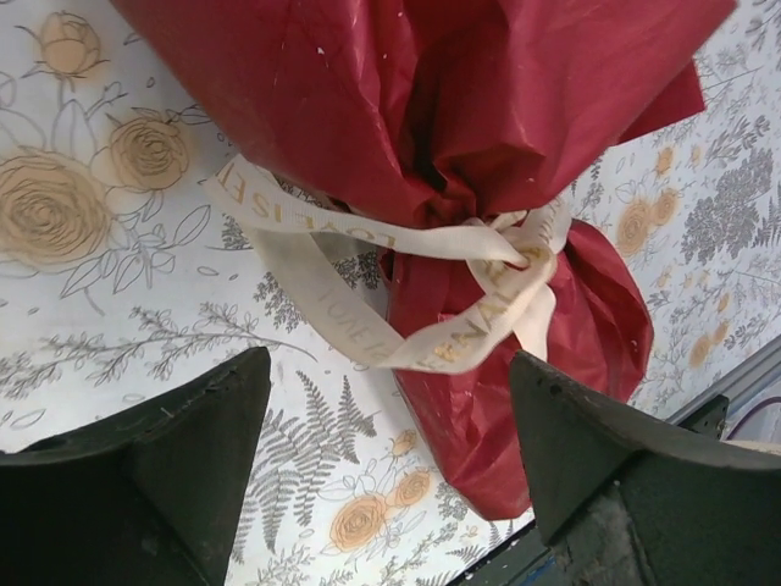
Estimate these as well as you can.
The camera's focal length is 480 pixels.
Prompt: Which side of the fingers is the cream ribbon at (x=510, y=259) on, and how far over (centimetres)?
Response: Looks like 4.2 cm to the right.

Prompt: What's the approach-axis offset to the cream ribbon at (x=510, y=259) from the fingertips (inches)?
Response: Something like 1.3 in.

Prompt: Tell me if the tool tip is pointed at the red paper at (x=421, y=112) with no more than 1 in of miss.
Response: No.

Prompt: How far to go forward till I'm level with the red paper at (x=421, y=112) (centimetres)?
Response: Still 3.9 cm.

